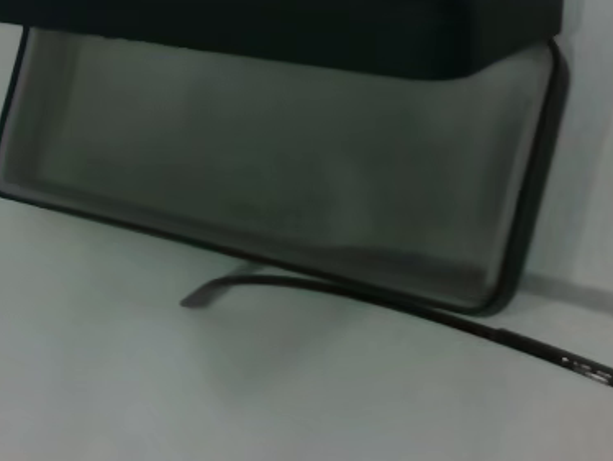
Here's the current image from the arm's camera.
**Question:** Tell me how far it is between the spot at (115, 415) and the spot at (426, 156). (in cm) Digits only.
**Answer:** 11.1

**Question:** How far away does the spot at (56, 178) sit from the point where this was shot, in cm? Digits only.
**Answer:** 28.8

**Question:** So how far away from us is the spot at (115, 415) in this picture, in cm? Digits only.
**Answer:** 27.2

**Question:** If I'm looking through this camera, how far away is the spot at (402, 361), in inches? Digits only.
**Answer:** 9.5

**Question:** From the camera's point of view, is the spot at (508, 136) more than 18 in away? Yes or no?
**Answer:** No.

